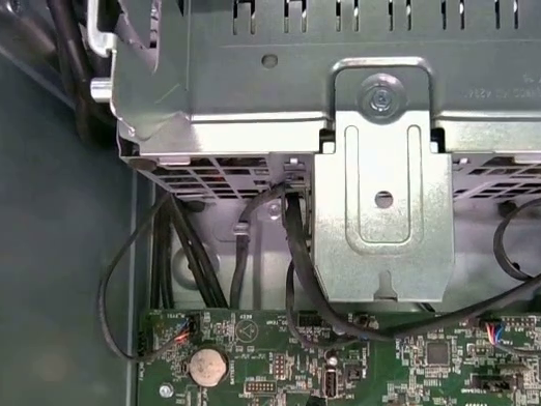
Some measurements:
If this photo were mirrored side-to-side, on which side of centre would the metal drive bracket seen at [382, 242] be: left or right?
a. left
b. right
a. left
Would it be wrong to say the metal drive bracket is in the left half of the picture?
a. no
b. yes
b. yes
